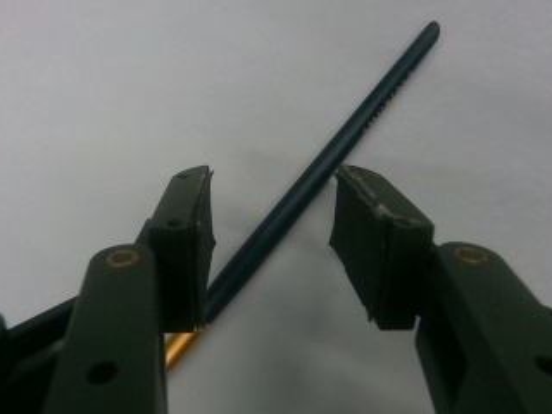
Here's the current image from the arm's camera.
Question: Does the brush handle at column 332, row 150 fall at a range of less than 200mm from the camera?
Answer: yes

Question: From this vantage point, how far off is the spot at column 35, row 188? Give it in mm. Roughly is fine.
Answer: 121mm

Question: For this image, determine the depth of the spot at column 81, row 185. Give it in mm. Roughly is fine.
Answer: 120mm

Question: How far into the scene is the spot at column 301, row 156, counting from the camera? Give it in mm. Roughly is fine.
Answer: 116mm

Question: How far into the scene is the spot at column 299, row 188, counting from the camera? Give it in mm. Roughly is fine.
Answer: 115mm

Question: What's the distance from my viewpoint to the spot at column 37, row 163? Give it in mm. Roughly is fine.
Answer: 122mm

